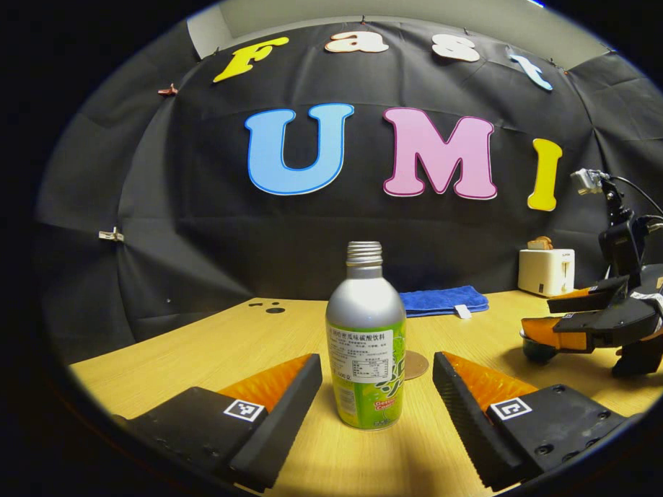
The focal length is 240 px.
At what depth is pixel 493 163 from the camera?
1.681ft

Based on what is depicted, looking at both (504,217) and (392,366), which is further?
(504,217)

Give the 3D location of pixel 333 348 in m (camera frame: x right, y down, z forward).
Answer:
(-0.001, 0.088, 0.164)

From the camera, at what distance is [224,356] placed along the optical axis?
0.317m

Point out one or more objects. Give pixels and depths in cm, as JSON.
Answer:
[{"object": "green label", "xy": [366, 347], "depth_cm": 14.7}]

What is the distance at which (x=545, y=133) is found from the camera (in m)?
0.436

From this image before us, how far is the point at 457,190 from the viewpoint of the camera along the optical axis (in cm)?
53.2

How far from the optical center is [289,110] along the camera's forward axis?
22.27 inches

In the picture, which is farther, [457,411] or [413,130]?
[413,130]

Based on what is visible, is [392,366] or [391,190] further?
[391,190]

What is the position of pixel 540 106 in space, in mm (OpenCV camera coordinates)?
(728, -626, 414)

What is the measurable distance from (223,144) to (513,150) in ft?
3.001

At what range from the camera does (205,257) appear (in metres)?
0.652

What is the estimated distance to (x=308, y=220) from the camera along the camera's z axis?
0.612 meters

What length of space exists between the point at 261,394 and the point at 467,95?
35.00 inches

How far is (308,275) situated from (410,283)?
0.286 meters

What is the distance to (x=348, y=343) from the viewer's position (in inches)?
6.03

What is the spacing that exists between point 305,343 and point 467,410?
13.61 inches
